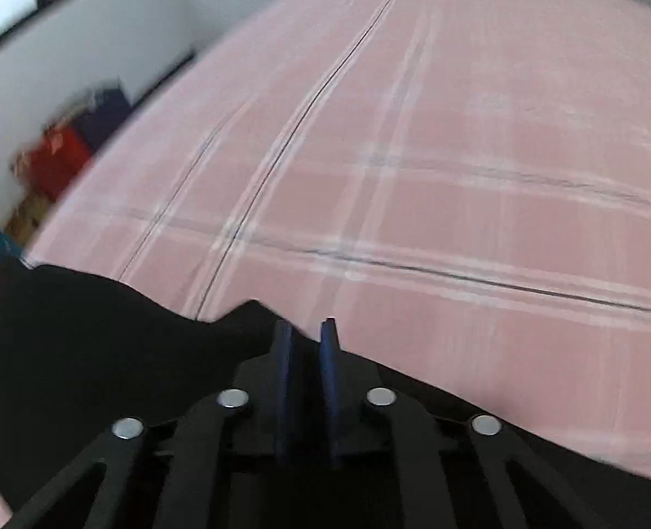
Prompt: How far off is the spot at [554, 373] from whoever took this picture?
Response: 5.6 inches

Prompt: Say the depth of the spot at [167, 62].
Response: 75.3 inches

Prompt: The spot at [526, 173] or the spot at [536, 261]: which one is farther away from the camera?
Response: The spot at [526, 173]

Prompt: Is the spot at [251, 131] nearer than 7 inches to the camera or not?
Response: Nope

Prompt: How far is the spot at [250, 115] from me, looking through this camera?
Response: 13.3 inches

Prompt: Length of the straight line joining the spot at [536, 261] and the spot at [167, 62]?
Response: 100.7 inches

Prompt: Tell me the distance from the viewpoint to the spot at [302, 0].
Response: 24.9 inches

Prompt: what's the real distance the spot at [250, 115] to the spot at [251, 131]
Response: 1.4 inches

